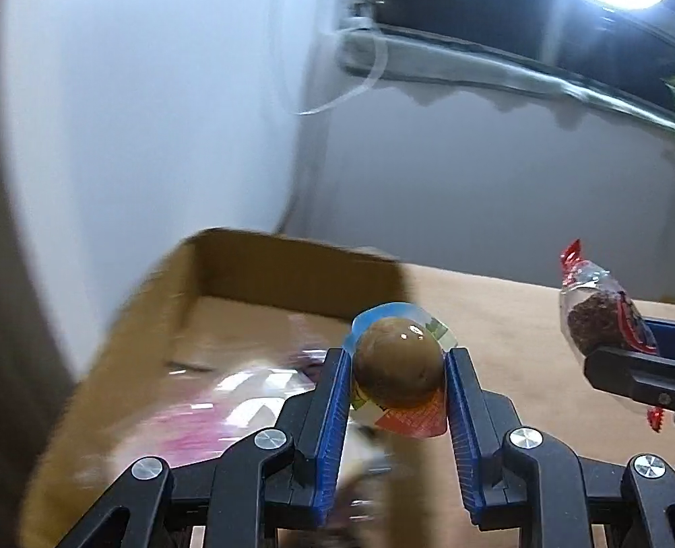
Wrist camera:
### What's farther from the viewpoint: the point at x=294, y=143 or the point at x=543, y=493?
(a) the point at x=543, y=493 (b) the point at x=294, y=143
(b)

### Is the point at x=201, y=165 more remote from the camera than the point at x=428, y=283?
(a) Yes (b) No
(b)

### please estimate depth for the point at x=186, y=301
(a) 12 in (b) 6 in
(a)

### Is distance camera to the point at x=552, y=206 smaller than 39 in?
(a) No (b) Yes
(b)

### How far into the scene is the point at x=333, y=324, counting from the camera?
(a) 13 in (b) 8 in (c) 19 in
(a)

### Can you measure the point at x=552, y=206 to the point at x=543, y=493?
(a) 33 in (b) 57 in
(a)

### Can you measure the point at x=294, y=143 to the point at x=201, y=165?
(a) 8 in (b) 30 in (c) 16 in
(c)

